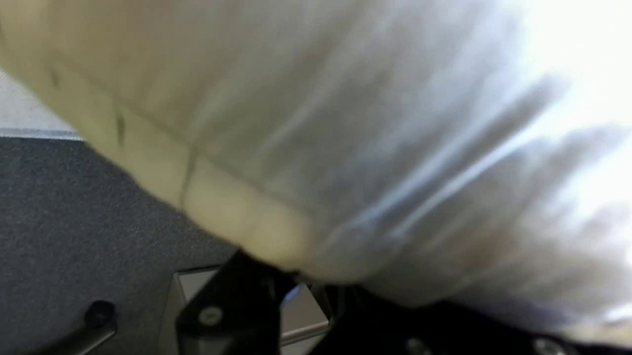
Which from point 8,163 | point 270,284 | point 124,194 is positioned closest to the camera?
point 270,284

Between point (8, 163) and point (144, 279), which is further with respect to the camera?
point (144, 279)

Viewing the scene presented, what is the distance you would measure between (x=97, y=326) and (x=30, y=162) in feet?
2.006

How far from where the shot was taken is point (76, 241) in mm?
1022

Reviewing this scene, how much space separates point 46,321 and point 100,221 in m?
0.390

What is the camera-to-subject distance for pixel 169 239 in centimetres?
117.8

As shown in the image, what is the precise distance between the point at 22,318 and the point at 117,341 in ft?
1.053

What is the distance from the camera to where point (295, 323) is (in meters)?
1.238

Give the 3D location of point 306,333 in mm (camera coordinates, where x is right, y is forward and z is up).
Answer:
(-42, 1229, -528)

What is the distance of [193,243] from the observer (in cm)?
123.7

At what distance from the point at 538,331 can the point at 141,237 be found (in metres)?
1.212

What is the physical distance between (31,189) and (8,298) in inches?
14.43

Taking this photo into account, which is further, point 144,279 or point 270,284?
point 144,279

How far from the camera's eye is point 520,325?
0.076 m

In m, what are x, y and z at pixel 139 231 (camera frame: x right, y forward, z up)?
(-0.546, 1.108, -0.166)

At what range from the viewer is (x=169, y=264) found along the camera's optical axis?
123.0 cm

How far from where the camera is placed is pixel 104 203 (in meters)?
1.007

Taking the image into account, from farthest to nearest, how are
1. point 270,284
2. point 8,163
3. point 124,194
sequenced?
point 124,194
point 8,163
point 270,284

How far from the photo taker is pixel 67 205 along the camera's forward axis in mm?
957

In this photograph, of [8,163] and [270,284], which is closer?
[270,284]

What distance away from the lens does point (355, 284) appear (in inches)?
3.46

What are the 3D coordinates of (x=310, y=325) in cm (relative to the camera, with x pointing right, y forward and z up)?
(-2.7, 125.6, -51.4)

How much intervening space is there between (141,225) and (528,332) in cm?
118.5
